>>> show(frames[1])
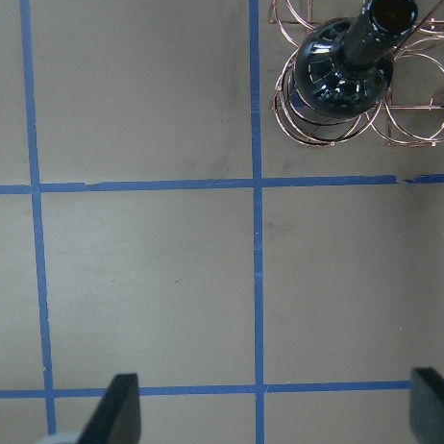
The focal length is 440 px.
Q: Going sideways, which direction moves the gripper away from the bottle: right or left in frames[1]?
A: Left
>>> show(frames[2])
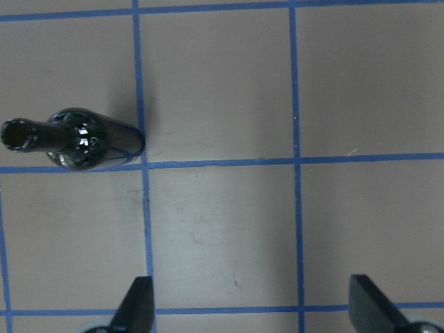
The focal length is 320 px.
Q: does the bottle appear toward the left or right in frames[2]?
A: Left
